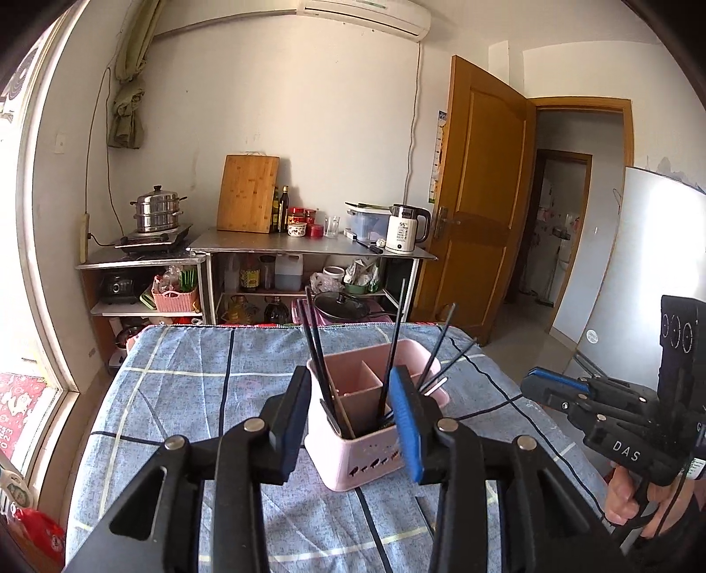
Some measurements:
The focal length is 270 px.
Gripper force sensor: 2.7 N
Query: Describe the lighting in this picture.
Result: The room is lit by bright daylight coming in from the left, where the view outside is washed out.
Query: What's the range from the camera to the table near (185, 396)?
Result: From the viewpoint of this photo, the table near (185, 396) is 1.2 feet away.
Query: Is the point near (375, 449) located more distant from the camera compared to pixel (381, 99)?
Result: no
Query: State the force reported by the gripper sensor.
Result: 2.7 N
Query: Estimate the distance from the camera to pixel (366, 266).
Result: The depth of pixel (366, 266) is 5.3 feet.
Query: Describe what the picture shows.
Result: A gripper's jaws are in front of a pink holder of dark sticks on a cloth-covered table, with a hand holding another gripper on the right and kitchen items on shelves behind.
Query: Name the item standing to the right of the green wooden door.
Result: The door is brown, not green; a white panel-like surface stands to its right.
